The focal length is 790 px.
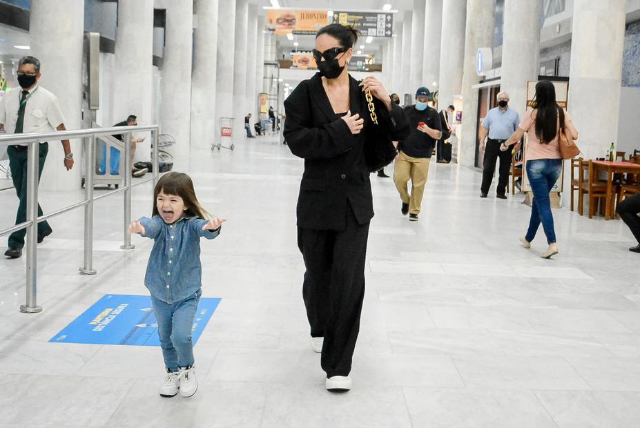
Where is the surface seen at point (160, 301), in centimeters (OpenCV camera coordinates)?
(-72, 39, 358)

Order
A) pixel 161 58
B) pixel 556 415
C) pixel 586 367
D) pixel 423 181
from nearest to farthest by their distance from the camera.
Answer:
pixel 556 415, pixel 586 367, pixel 423 181, pixel 161 58

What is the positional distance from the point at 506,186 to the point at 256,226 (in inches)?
260

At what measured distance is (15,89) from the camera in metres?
7.23

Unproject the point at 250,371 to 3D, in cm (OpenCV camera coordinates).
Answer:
(-35, 81, 405)

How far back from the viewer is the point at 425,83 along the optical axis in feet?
106

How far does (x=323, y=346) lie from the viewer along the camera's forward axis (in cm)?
390

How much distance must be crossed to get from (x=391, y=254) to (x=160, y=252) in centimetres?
433

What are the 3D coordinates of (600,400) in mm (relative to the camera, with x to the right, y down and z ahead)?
(1352, 895, 3822)

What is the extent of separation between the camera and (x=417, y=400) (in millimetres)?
3721

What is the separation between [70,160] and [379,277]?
2963mm

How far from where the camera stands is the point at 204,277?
6352mm

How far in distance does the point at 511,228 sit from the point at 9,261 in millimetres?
6013

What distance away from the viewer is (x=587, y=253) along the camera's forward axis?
809cm

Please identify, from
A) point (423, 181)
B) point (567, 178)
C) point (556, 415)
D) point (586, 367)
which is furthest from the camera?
point (567, 178)

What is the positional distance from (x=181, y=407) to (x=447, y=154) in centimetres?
1995

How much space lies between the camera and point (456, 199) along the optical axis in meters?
13.1

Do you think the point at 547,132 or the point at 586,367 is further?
the point at 547,132

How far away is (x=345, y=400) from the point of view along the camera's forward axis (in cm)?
370

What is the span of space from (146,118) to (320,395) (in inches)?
561

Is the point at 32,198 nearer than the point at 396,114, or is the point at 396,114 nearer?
the point at 396,114

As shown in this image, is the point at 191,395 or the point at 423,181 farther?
the point at 423,181

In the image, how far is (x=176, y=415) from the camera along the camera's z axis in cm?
344
